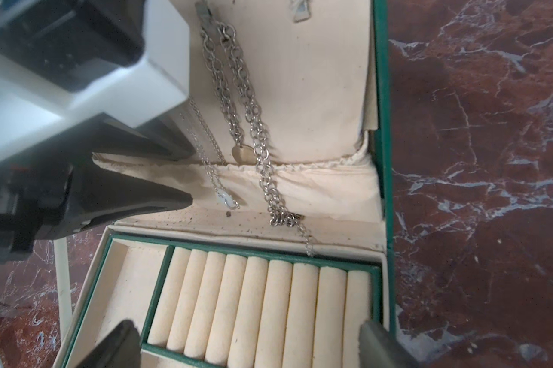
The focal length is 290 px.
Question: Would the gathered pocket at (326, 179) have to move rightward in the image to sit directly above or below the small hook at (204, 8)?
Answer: no

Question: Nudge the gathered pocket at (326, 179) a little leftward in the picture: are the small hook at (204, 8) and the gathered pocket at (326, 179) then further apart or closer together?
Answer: closer together

